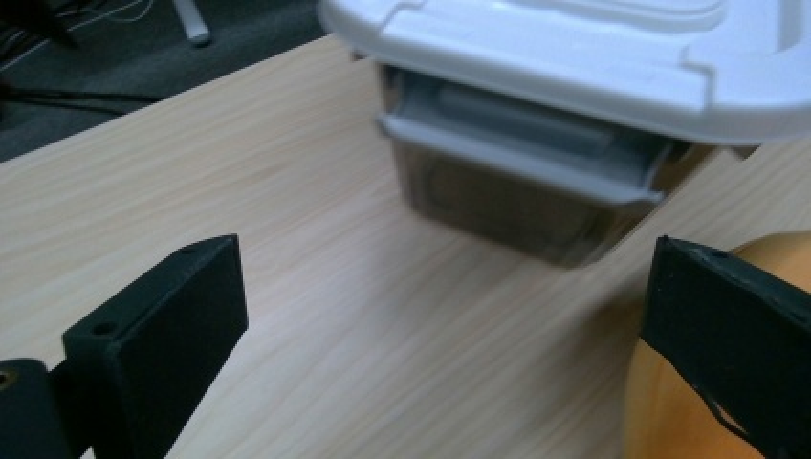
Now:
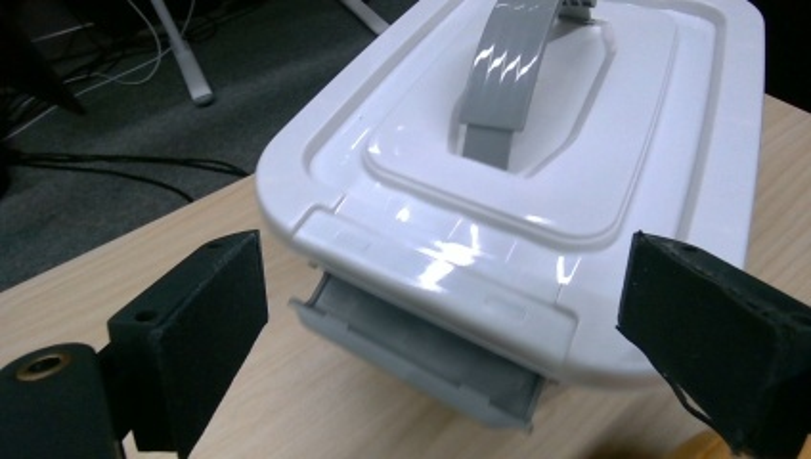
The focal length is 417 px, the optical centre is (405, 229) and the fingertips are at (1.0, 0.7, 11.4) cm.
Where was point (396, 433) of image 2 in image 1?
[412, 285]
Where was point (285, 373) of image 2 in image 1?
[298, 235]
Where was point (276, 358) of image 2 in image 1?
[289, 221]
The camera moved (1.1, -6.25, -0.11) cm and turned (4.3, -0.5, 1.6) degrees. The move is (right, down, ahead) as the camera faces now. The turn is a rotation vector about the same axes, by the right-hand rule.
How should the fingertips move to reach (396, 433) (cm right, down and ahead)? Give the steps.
In image 1: (412, 285)
Lens distortion: small
With the camera's turn undone = (412, 285) rotated by (-4.3, 0.5, -1.6) degrees = (418, 317)
Shift in y = 317 - 433 = -116 px
Pixels from centre = 317 - 229 = 88 px
Depth = (focal length * move down - pixels from centre * move ahead) / shift = (417 * (-6.25) - 88 * (-0.11)) / (-116) = (-2606.25 - (-9.68)) / (-116) = -2596.57 / (-116) = 22.4 cm
Right of the camera = (x - centre x) * depth / focal length = (396 - 405) * 22.4 / 417 = -0.5 cm
Down from the camera = (y - centre y) * depth / focal length = (433 - 229) * 22.4 / 417 = 11.0 cm
From the fingertips = (right, down, depth) - fingertips = (-0.5, 11.0, 22.4) - (1.0, 0.7, 11.4) = (-1.5, 10.3, 11.0) cm
Would the fingertips close on that exact spot? no
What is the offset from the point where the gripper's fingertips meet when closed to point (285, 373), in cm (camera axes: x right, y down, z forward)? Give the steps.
In image 1: (298, 235)
Lens distortion: small
With the camera's turn undone = (298, 235) rotated by (-4.3, 0.5, -1.6) degrees = (302, 269)
Shift in y = 269 - 373 = -104 px
Pixels from centre = 269 - 229 = 40 px
Depth = (focal length * move down - pixels from centre * move ahead) / shift = (417 * (-6.25) - 40 * (-0.11)) / (-104) = (-2606.25 - (-4.4)) / (-104) = -2601.85 / (-104) = 25.0 cm
Right of the camera: about -7.3 cm
Down from the camera: about 8.8 cm
From the fingertips = (right, down, depth) - fingertips = (-7.3, 8.8, 25.0) - (1.0, 0.7, 11.4) = (-8.3, 8.1, 13.6) cm
Would the fingertips close on that exact spot? no
